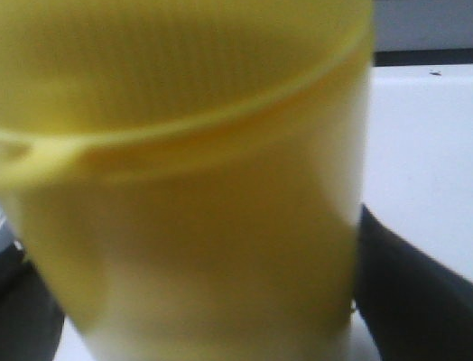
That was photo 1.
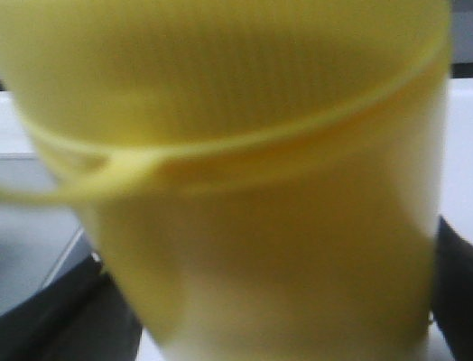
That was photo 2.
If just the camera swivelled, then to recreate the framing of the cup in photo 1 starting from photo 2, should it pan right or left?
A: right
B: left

A

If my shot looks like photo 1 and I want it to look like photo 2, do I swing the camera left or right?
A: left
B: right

A

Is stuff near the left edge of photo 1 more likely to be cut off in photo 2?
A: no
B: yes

A

